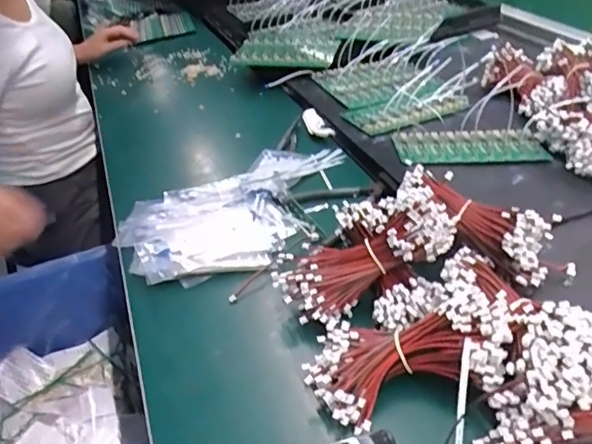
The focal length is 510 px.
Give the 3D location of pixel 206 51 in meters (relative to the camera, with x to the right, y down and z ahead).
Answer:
(-0.194, -0.369, 1.098)

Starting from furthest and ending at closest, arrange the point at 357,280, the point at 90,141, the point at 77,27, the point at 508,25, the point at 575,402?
the point at 77,27, the point at 508,25, the point at 90,141, the point at 357,280, the point at 575,402

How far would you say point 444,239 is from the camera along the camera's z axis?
1.607ft

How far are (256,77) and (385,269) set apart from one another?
0.535m

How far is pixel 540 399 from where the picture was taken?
1.199 feet

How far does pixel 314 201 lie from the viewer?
65.4cm

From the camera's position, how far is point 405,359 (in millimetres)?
425

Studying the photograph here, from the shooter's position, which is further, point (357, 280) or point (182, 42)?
point (182, 42)

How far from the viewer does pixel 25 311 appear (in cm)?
80.8

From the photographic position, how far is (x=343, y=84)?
0.844m

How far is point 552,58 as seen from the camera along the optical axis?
0.761 m

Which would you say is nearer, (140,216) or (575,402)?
(575,402)

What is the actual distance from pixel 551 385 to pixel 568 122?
0.394 m

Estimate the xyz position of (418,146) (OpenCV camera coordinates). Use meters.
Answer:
(0.167, -0.103, 0.688)

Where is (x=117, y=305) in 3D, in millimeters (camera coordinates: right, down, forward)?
(-305, 143, 865)

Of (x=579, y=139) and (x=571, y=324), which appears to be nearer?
(x=571, y=324)

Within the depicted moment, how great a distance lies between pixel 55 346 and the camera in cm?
87.4

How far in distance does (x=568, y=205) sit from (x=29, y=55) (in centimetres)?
79.9

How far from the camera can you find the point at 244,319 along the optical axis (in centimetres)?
52.3

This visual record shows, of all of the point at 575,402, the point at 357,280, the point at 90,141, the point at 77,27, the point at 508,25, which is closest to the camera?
the point at 575,402

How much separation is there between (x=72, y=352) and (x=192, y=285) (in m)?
0.458

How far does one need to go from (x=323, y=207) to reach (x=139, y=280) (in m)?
0.240

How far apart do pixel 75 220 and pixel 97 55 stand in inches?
12.86
